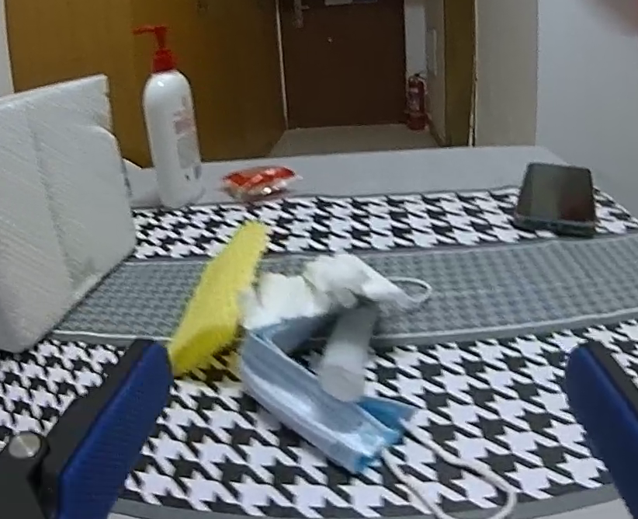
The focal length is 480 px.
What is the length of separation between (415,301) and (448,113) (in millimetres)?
2755

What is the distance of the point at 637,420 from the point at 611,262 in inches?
12.00

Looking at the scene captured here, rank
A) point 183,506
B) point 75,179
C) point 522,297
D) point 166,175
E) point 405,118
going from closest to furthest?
point 183,506 → point 522,297 → point 75,179 → point 166,175 → point 405,118

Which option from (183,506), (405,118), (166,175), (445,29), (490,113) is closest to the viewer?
(183,506)

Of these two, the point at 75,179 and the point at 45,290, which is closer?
the point at 45,290

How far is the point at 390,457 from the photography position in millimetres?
206

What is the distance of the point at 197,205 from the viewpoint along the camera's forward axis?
520mm

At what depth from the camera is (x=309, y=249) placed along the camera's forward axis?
0.40m

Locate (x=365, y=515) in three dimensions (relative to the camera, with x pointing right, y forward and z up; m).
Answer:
(0.017, 0.181, -0.109)

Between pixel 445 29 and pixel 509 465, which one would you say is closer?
pixel 509 465

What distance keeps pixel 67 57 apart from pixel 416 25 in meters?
2.96

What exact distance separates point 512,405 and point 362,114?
3.94 meters

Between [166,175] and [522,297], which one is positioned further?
[166,175]

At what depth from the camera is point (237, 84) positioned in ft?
8.65

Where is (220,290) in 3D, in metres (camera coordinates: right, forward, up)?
(-0.057, 0.274, -0.018)

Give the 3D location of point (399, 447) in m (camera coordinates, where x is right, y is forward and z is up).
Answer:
(0.036, 0.213, -0.090)

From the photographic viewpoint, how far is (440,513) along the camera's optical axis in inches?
6.80

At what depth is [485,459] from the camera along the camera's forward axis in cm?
19.7

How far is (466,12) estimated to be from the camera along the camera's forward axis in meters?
2.42

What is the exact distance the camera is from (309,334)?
27.5cm

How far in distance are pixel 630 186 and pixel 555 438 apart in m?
1.50

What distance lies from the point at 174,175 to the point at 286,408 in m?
0.35

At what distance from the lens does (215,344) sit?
25.4 cm
